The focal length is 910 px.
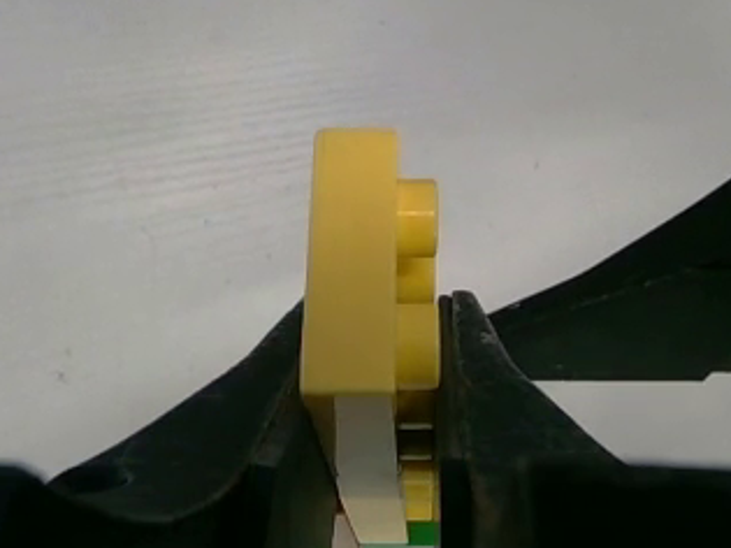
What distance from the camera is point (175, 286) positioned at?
0.29 metres

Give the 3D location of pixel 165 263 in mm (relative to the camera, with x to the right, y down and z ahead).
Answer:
(-63, -4, 291)

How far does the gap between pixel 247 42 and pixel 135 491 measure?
253 mm

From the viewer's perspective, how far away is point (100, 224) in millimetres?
279

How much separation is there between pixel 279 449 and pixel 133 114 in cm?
21.9

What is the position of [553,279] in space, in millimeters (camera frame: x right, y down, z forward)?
(79, 2, 379)

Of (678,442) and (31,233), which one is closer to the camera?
(31,233)

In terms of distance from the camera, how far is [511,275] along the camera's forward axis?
1.205 ft

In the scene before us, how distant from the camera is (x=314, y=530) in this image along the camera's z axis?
112mm

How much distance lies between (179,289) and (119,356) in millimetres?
28

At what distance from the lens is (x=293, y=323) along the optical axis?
0.13 metres

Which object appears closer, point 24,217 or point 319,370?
point 319,370

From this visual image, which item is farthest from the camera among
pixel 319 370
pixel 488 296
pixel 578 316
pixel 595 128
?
pixel 595 128

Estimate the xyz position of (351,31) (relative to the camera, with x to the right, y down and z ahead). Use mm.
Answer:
(-5, -89, 327)

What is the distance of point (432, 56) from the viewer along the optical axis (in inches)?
13.67

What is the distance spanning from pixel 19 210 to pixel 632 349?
177 mm

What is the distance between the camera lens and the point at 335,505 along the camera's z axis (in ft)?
0.45

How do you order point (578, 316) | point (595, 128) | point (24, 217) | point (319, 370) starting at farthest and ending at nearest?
point (595, 128), point (24, 217), point (578, 316), point (319, 370)

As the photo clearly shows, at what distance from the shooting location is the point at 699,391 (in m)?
0.43

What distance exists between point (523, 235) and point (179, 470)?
12.00 inches

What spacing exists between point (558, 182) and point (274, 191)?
134 mm

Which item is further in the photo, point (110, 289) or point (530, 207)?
point (530, 207)

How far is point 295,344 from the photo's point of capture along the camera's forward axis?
0.12 meters
